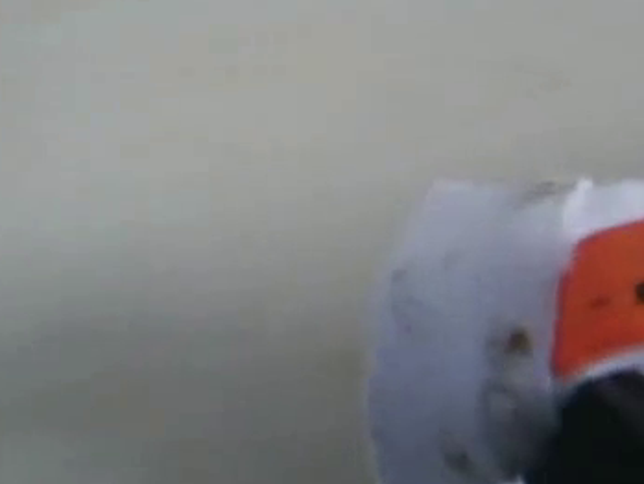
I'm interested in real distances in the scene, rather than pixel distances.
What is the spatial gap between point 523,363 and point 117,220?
0.145 m

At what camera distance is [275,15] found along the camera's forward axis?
0.234 metres

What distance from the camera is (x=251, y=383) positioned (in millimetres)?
212

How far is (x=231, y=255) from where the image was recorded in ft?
0.721

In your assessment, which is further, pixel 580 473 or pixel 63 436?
pixel 63 436

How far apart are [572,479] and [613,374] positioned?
0.042ft

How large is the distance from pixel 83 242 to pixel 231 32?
0.067 metres

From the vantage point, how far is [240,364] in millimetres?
213

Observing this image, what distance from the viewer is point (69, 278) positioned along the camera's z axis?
0.736 ft

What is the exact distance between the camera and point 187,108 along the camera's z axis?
0.758 feet

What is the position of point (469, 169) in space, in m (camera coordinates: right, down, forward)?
(0.034, -0.017, 0.216)

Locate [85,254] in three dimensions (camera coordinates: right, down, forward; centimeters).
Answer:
(-5.9, 0.3, 22.5)

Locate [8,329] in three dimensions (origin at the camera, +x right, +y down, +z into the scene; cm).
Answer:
(-7.8, 2.2, 22.3)

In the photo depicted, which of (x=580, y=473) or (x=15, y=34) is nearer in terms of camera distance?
(x=580, y=473)

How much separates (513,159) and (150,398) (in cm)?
10.1

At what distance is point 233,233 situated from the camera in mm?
221

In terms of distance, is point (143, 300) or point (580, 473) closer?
point (580, 473)

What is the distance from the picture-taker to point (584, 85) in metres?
0.217

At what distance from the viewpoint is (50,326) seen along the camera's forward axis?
22.2 cm

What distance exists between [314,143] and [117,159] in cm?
5.2
